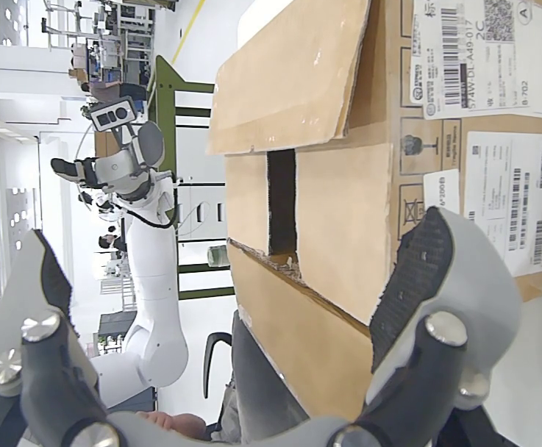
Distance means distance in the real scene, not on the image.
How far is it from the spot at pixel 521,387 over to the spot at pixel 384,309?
Roughly 30.1 cm.
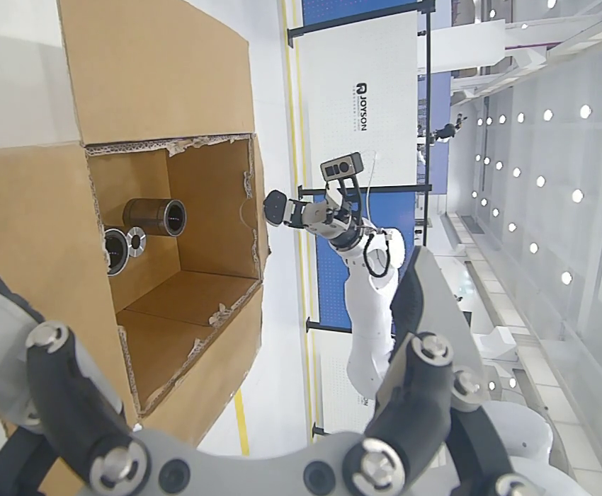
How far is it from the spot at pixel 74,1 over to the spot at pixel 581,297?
Roughly 683.8 cm.
